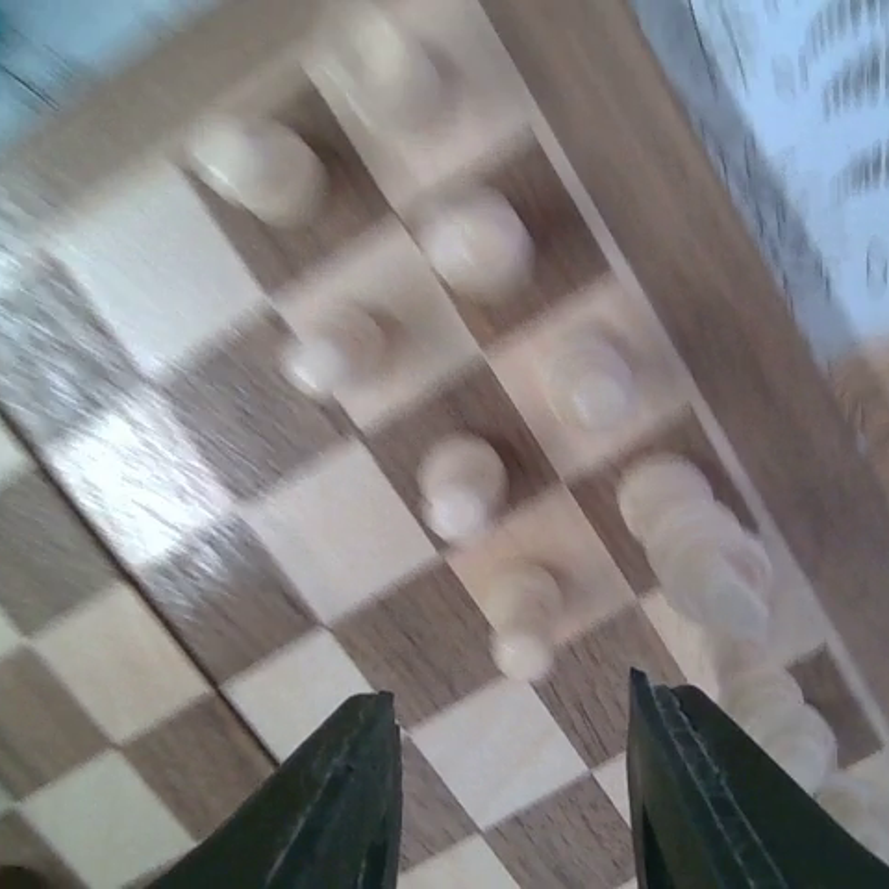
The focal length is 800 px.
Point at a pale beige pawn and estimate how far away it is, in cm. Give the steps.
Pixel: (256, 162)
Edge pixels: (237, 204), (284, 126)
Size in pixels = √((284 - 237)² + (204 - 126)²) = 91 px
Physical size ≈ 1.6 cm
Depth = focal length × physical size / size in pixels = 800 × 1.6 / 91 = 14.1 cm
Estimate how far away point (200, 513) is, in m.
0.164
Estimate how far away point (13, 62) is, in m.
0.167
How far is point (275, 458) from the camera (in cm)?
16.2
